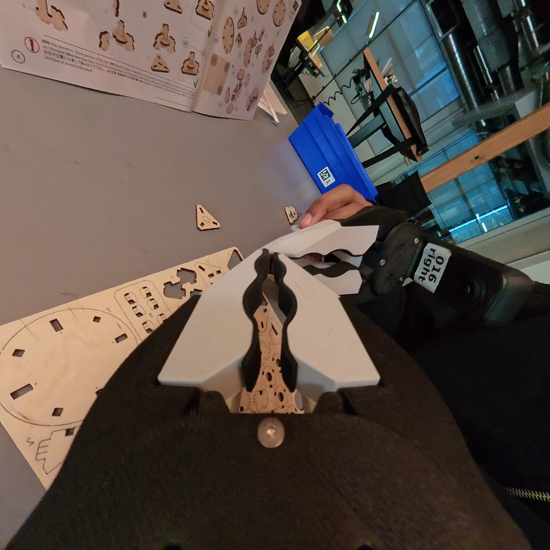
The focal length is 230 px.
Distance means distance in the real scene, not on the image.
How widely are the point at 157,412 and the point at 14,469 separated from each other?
88 mm

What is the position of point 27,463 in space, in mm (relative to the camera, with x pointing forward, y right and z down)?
(91, -98, 74)

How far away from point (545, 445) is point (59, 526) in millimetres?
345

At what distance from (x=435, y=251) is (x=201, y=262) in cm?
20.8

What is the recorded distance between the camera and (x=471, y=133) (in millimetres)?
4775

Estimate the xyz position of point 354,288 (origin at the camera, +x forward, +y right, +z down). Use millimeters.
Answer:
(212, 73, 13)

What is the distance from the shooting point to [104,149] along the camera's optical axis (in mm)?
175

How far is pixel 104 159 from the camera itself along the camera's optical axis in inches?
6.78

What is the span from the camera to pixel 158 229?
0.183m

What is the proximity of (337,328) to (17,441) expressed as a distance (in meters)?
0.133

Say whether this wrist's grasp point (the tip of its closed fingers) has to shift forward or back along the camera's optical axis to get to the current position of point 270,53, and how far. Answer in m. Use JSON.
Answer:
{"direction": "forward", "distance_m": 0.203}

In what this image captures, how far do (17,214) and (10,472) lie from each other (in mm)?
117

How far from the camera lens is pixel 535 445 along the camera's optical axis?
213mm

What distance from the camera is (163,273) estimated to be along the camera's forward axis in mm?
168

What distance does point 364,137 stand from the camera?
1639mm

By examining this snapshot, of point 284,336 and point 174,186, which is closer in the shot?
point 284,336

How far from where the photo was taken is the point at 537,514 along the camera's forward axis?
201mm

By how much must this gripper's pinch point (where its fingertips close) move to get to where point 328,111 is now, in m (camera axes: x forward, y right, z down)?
(0.477, 0.147, -0.432)

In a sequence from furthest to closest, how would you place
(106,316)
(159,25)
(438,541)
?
(159,25) > (106,316) > (438,541)

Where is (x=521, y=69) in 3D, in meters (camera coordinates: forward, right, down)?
(3.210, 3.429, -2.855)

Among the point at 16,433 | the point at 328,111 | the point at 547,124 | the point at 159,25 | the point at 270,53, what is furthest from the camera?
the point at 547,124

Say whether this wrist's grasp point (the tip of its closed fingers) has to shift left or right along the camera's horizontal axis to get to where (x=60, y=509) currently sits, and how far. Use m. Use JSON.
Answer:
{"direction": "left", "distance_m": 0.040}

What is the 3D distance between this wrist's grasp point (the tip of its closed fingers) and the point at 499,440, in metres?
0.298

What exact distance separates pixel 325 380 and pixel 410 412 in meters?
0.021

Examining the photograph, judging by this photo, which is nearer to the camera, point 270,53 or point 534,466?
point 534,466

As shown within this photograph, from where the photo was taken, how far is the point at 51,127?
152 millimetres

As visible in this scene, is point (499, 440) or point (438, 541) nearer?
point (438, 541)
